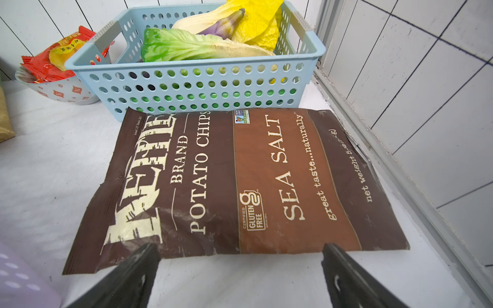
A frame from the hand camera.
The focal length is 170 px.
the brown Kettle bag at (240, 181) approach-axis distance ahead of gripper ... 0.071 m
